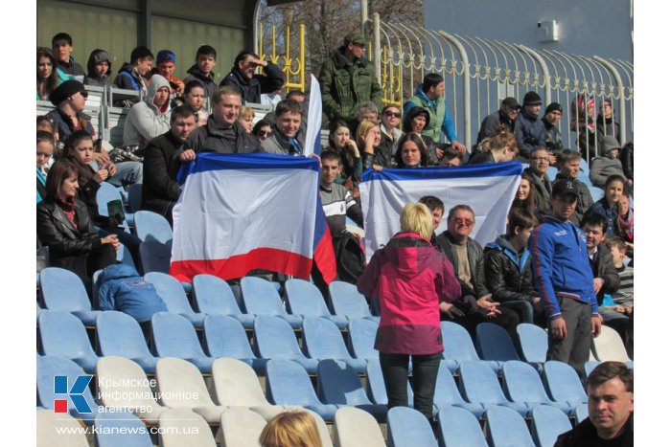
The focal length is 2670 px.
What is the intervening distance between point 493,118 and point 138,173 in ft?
23.2

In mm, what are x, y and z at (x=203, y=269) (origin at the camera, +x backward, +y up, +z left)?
(-19500, -336, 963)

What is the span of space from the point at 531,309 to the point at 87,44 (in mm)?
11824

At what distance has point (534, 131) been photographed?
92.7ft

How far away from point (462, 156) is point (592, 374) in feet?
40.2

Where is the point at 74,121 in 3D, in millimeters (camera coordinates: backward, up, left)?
(-21797, 838, 2134)

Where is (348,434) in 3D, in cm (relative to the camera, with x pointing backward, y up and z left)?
(-1458, -115, -7)

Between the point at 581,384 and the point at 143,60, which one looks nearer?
the point at 581,384

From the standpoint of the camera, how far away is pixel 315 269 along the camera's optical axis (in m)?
20.3

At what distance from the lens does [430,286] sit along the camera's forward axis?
1608 cm

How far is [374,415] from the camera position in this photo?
639 inches

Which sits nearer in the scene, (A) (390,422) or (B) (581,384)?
(A) (390,422)

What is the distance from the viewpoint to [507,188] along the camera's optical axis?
22.1 metres

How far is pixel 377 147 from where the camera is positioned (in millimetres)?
24250

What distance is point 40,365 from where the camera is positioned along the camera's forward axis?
45.9 ft

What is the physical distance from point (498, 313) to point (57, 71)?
6238mm

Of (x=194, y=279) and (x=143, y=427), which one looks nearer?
(x=143, y=427)

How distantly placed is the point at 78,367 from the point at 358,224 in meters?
8.40

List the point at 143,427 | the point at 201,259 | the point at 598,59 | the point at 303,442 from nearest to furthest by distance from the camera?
the point at 303,442 → the point at 143,427 → the point at 201,259 → the point at 598,59

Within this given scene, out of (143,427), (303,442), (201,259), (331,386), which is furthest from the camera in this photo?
(201,259)

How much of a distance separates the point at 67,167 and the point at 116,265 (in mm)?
893

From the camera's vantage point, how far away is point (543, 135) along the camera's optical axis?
2833cm

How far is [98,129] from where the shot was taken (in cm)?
2453
